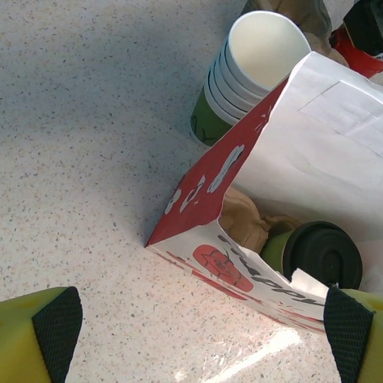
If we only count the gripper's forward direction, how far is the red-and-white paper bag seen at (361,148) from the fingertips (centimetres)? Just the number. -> 15.9
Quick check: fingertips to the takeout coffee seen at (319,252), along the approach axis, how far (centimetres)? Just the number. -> 17.7
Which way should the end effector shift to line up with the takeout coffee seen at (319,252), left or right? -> right
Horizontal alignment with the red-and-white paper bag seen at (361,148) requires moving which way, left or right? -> right
